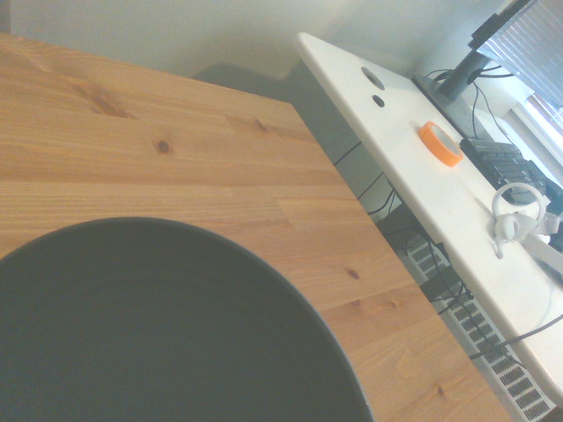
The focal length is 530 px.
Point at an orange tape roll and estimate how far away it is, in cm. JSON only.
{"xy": [439, 142], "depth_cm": 109.4}
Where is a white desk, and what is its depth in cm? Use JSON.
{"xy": [458, 211], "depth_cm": 95.7}
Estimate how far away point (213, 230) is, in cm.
47.9
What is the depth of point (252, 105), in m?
0.704
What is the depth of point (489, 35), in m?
1.091
